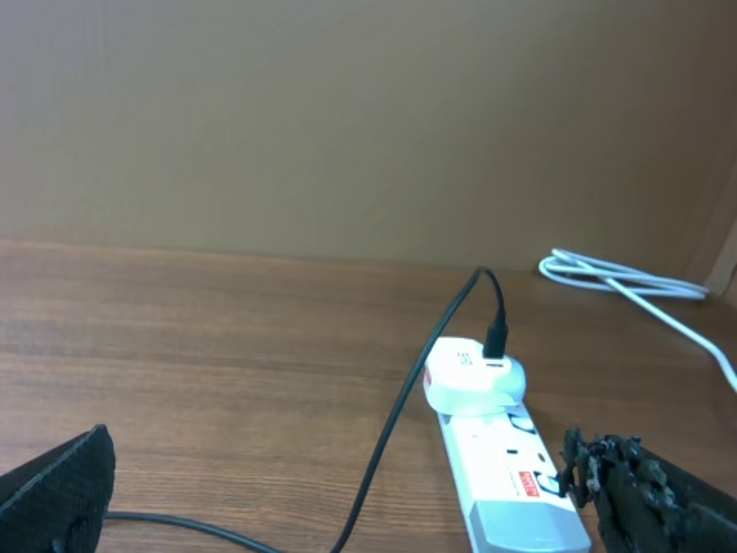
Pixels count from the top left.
Find which of pixel column 387, row 449 and pixel column 590, row 326 lies farther from the camera.
(A) pixel column 590, row 326 (B) pixel column 387, row 449
A
how much deeper in the frame is pixel column 82, row 409 than pixel column 714, row 513
(A) 29 centimeters (B) 15 centimeters
A
Does the gap between the lens and pixel column 57, row 160 exceed 80 centimeters?
(A) Yes (B) No
B
